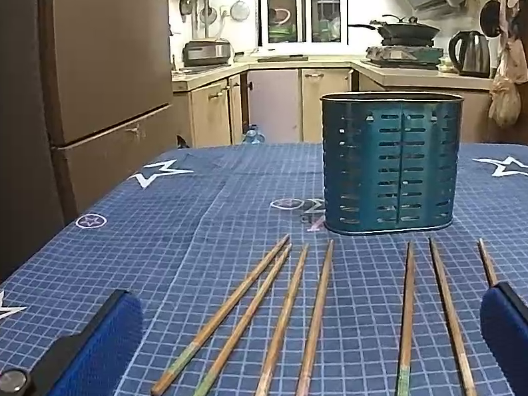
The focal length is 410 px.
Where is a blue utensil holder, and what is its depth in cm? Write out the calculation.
Position in the image: (389, 144)
Endpoints: (323, 164), (457, 160)
Apparent size = √((457 − 323)² + (164 − 160)²) = 134 px
Real size ≈ 14.2 cm
Depth = focal length × real size / apparent size = 410 × 14.2 / 134 = 43.4 cm
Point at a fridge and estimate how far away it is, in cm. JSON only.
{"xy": [63, 81], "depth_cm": 69.1}
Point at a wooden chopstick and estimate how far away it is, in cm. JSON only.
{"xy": [215, 321], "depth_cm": 28.2}
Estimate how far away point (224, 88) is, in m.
2.185
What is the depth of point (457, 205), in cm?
49.5
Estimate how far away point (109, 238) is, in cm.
42.1
